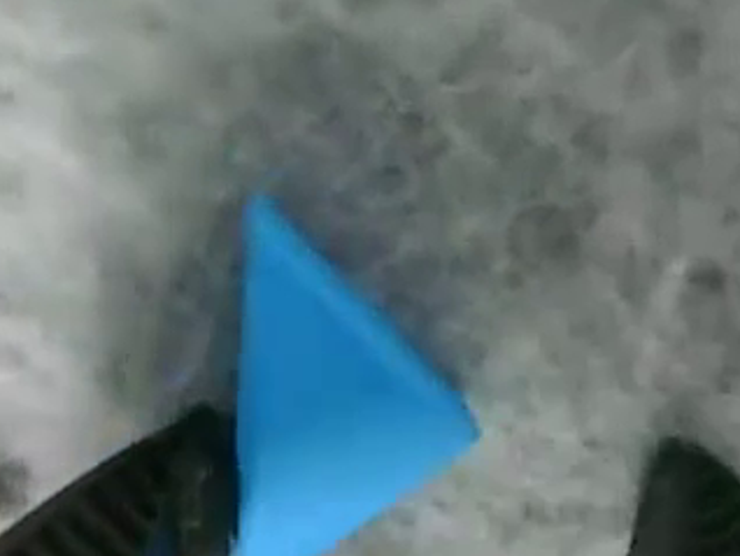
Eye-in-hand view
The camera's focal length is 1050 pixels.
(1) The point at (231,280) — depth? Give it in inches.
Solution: Maybe 4.2 in.
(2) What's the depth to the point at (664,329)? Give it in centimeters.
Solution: 11.1 cm.
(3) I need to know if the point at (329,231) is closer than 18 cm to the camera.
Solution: Yep
